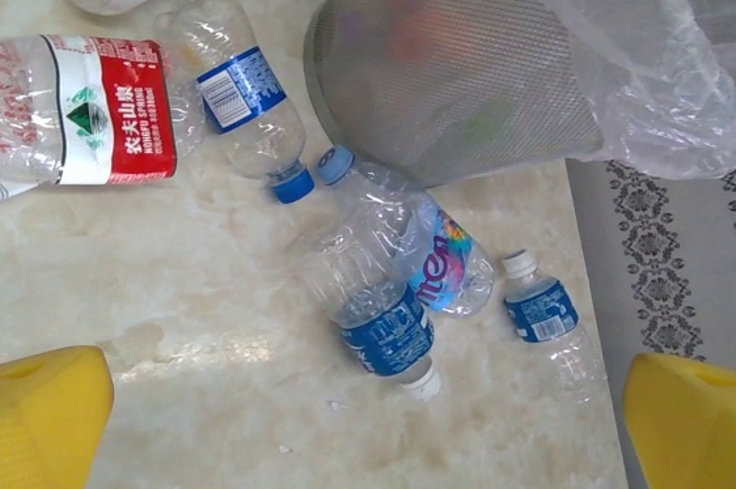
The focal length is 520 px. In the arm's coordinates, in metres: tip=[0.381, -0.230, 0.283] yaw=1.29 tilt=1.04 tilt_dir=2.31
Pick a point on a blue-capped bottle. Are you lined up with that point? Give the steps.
Blue-capped bottle: at (207, 37)
Where the gripper would land if it went straight down: (41, 379)
Offset right in the picture ≈ 0.041 m
Offset up in the picture ≈ 0.212 m
Picture right, in the arm's axes = (cos(yaw), sin(yaw)) = (cos(1.29), sin(1.29)) = (0.277, 0.961)
Picture up, in the arm's axes = (-sin(yaw), cos(yaw)) = (-0.961, 0.277)
Move = offset right × picture right + offset up × picture up = 0.041 × (0.277, 0.961) + 0.212 × (-0.961, 0.277) = (-0.192, 0.098) m
New position = tip + move = (0.381, -0.230) + (-0.192, 0.098) = (0.189, -0.132) m
Distance to move = √((-0.192)² + 0.098²) = 0.216 m
Lined up (within 0.02 m)? 0.216 ≥ 0.02, so no
